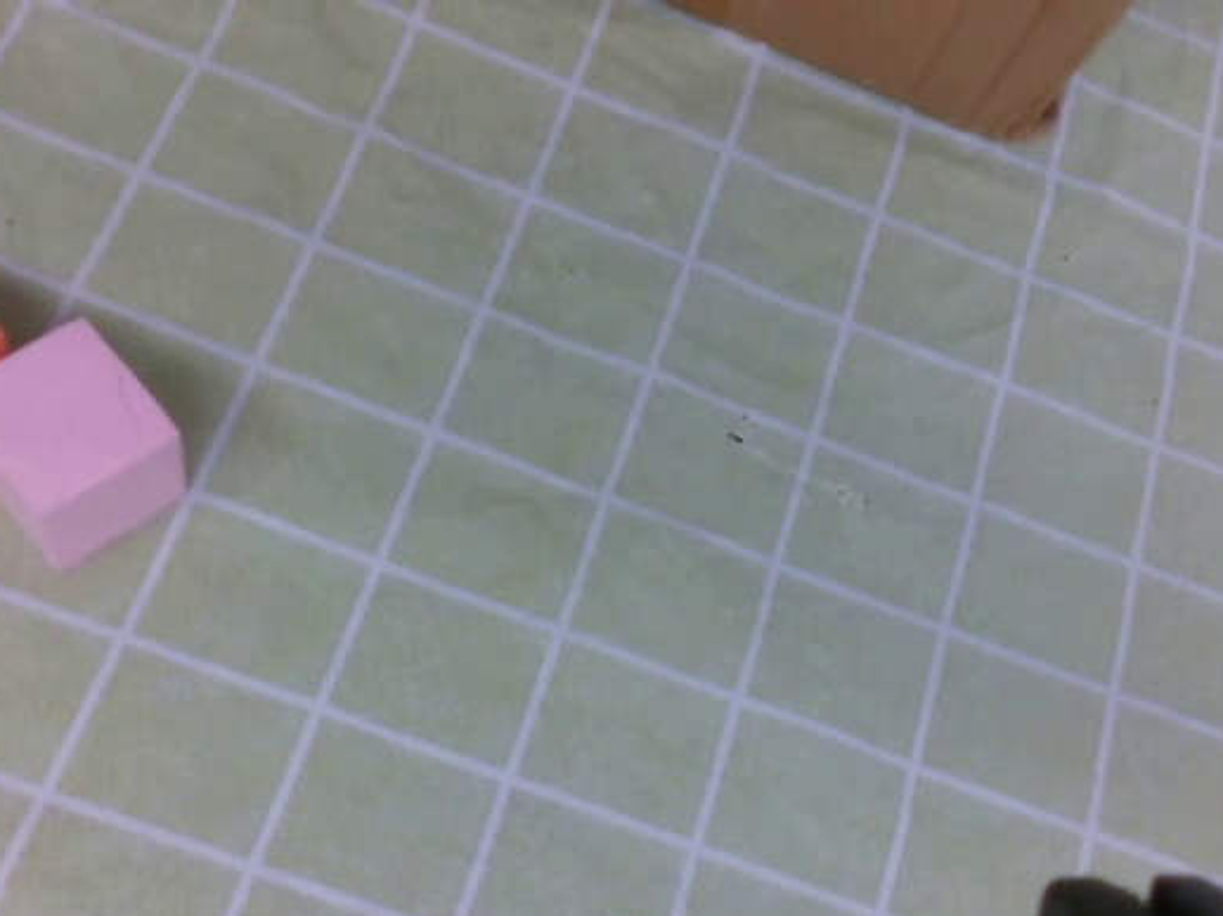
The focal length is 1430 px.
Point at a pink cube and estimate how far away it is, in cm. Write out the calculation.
Position in the image: (65, 441)
Endpoints: (17, 352), (127, 534)
Span in the image = sqrt((127 - 17)^2 + (534 - 352)^2) = 213 px
True span ≈ 4.9 cm
Depth = focal length * true span / span in the image = 1430 * 4.9 / 213 = 32.9 cm
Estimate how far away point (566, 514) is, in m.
0.378
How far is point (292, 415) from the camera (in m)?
0.371
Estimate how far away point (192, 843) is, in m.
0.331
